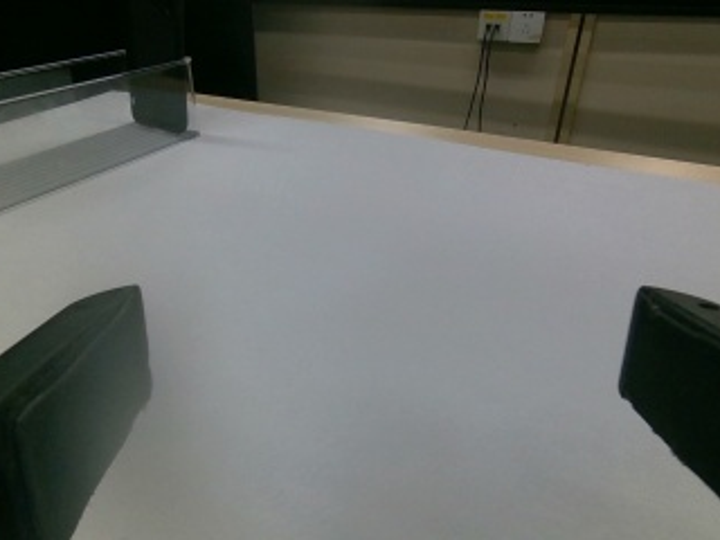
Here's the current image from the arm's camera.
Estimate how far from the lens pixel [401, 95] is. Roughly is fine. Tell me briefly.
Estimated at 1.6 m.
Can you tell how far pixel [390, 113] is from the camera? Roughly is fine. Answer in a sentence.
The depth is 1.7 m.
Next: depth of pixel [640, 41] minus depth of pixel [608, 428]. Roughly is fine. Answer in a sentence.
Pixel [640, 41] is 1.1 m farther back.
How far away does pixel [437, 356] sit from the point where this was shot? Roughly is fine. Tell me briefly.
0.2 m, roughly.
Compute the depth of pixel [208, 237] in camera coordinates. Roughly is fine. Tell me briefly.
About 0.3 m from the camera.
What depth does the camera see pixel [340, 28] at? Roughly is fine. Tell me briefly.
1.6 m, roughly.
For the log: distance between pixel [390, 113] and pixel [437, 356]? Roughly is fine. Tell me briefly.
Close to 1.5 m.
